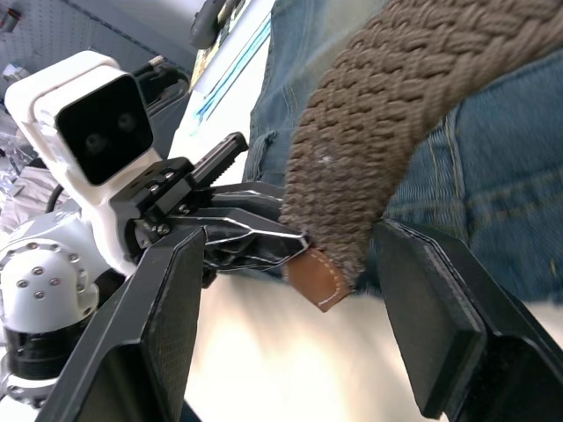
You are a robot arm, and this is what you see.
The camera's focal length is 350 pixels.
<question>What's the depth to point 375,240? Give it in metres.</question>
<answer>Measured from the camera, point 375,240 is 0.106 metres away.</answer>
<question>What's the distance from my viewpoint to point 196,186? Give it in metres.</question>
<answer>The camera is separated from point 196,186 by 0.171 metres.</answer>
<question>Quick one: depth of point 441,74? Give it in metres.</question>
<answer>The range from the camera to point 441,74 is 0.075 metres.</answer>
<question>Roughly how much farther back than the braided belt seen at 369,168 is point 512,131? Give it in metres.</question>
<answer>Depth-wise, point 512,131 exceeds the braided belt seen at 369,168 by 0.041 metres.</answer>
